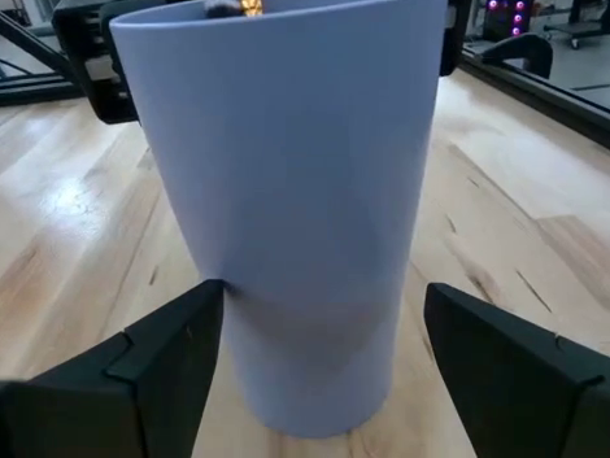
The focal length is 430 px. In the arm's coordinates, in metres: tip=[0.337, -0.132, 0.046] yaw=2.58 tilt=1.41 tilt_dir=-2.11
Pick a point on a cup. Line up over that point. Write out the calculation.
Cup: pixel (286, 186)
Going straight down, the gripper lands at: (328, 329)
Gap right in the image ≈ -0.006 m
Gap up in the image ≈ -0.009 m, ignoring height (the point only appears above the landing spot because of the viewpoint)
Image right, in the arm's axes = (cos(yaw), sin(yaw)) = (cos(2.58), sin(2.58)) = (-0.846, 0.533)
Image up, in the arm's axes = (-sin(yaw), cos(yaw)) = (-0.533, -0.846)
Move = gap right × image right + gap up × image up = -0.006 × (-0.846, 0.533) + (-0.009) × (-0.533, -0.846) = (0.010, 0.004) m
Goal = tip + move = (0.337, -0.132) + (0.010, 0.004) = (0.347, -0.128) m
Length of the move = √(0.010² + 0.004²) = 0.011 m
Lined up to begin with (within 0.02 m)? 0.011 < 0.02, so yes
